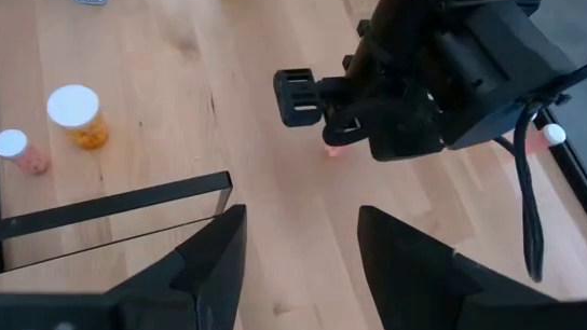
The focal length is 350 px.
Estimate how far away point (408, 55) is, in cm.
23.0
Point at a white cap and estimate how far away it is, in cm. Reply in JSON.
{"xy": [72, 100], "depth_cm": 33.5}
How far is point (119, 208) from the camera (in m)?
0.201
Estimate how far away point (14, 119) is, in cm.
38.4
